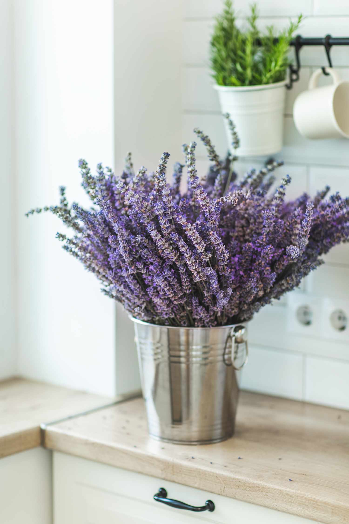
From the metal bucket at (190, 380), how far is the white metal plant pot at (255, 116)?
My estimate is 0.51 metres.
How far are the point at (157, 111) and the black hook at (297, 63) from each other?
It comes to 0.30 metres.
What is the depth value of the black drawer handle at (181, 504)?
Somewhere near 1.67 metres.
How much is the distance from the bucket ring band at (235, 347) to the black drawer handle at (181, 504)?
Approximately 0.28 metres.
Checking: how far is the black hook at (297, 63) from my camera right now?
Approximately 1.90 metres.
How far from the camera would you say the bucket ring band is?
Maybe 1.73 metres.
